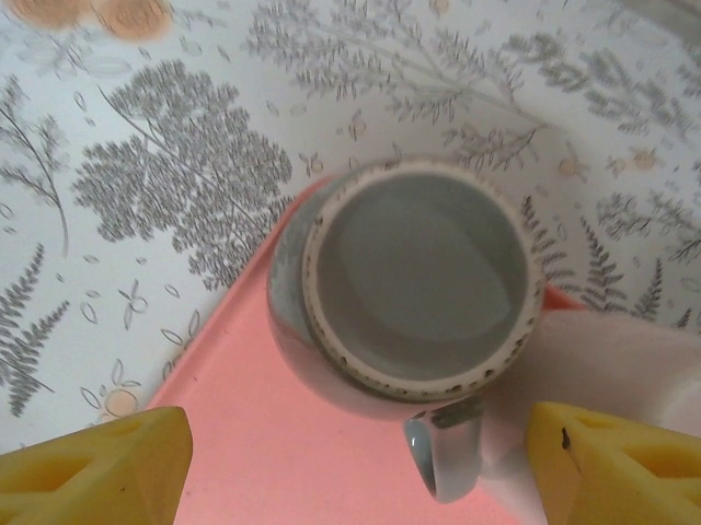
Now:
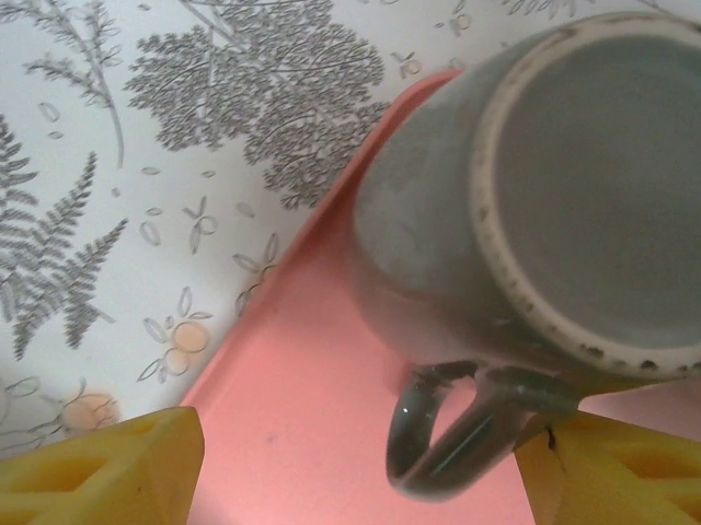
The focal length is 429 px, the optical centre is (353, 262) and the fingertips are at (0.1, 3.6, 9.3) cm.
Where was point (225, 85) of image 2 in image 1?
[157, 186]
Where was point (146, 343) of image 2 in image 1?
[81, 410]
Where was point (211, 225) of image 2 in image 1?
[142, 305]
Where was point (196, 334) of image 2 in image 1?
[126, 400]
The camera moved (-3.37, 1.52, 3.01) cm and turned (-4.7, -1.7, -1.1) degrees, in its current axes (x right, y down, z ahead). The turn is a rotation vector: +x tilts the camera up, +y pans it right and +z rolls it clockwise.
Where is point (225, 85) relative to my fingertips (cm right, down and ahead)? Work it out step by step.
In image 1: (157, 186)
Lens distortion: small
With the camera's turn undone = (157, 186) rotated by (4.7, 1.7, 1.1) degrees = (171, 147)
Shift in y = 147 - 85 = 62 px
Pixels from centre = 147 - 262 = -115 px
Depth = (focal length * move down - pixels from centre * move ahead) / shift = (429 * 1.52 - (-115) * 3.01) / 62 = (652.08 - (-346.15)) / 62 = 998.23 / 62 = 16.1 cm
Right of the camera = (x - centre x) * depth / focal length = (225 - 353) * 16.1 / 429 = -4.8 cm
Down from the camera = (y - centre y) * depth / focal length = (85 - 262) * 16.1 / 429 = -6.6 cm
From the fingertips = (right, down, depth) - fingertips = (-4.8, -6.6, 16.1) - (0.1, 3.6, 9.3) = (-4.9, -10.2, 6.8) cm
Between the fingers? no
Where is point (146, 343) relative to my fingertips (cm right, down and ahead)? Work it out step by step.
In image 1: (81, 410)
Lens distortion: small
With the camera's turn undone = (81, 410) rotated by (4.7, 1.7, 1.1) degrees = (102, 365)
Shift in x = 102 - 146 = -44 px
Pixels from centre = 102 - 353 = -251 px
Depth = (focal length * move right - pixels from centre * move ahead) / shift = (429 * (-3.37) - (-251) * 3.01) / (-44) = (-1445.73 - (-755.51)) / (-44) = -690.22 / (-44) = 15.7 cm
Right of the camera = (x - centre x) * depth / focal length = (146 - 353) * 15.7 / 429 = -7.6 cm
Down from the camera = (y - centre y) * depth / focal length = (343 - 262) * 15.7 / 429 = 3.0 cm
From the fingertips = (right, down, depth) - fingertips = (-7.6, 3.0, 15.7) - (0.1, 3.6, 9.3) = (-7.7, -0.6, 6.4) cm
Between the fingers? no
